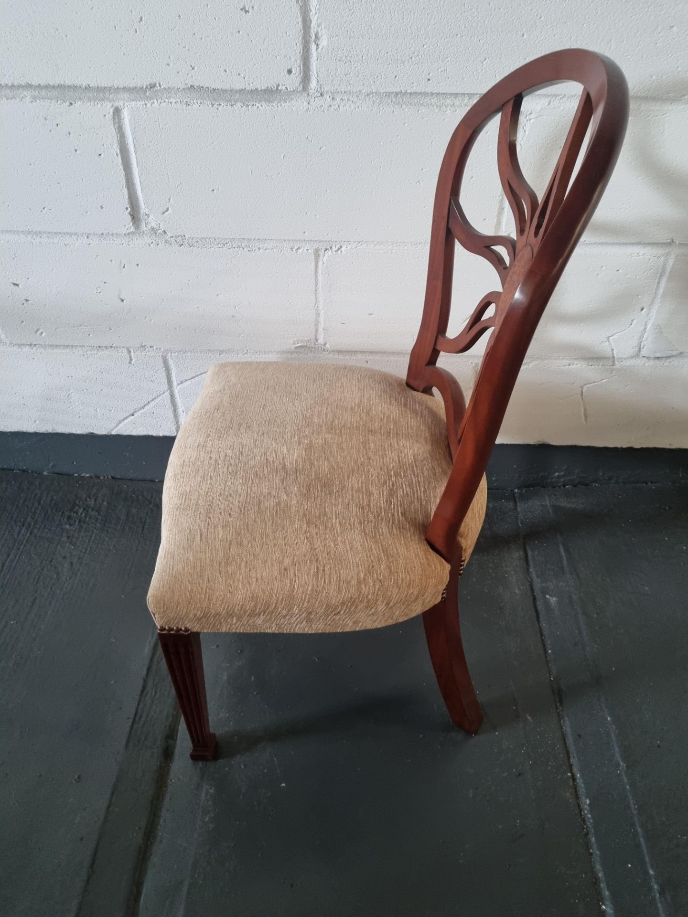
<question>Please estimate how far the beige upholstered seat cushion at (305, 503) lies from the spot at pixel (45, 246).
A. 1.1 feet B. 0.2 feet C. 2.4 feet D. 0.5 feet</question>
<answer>C</answer>
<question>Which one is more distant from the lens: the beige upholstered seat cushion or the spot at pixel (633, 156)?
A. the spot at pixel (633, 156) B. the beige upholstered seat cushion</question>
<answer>A</answer>
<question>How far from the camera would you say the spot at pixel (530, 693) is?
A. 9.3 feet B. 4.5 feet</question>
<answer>B</answer>
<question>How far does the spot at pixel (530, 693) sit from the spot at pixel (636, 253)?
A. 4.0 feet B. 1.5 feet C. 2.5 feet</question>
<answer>C</answer>
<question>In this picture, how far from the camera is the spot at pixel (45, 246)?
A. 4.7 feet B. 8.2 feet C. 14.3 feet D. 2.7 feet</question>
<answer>A</answer>
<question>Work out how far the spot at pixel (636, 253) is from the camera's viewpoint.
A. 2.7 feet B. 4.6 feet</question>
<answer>B</answer>
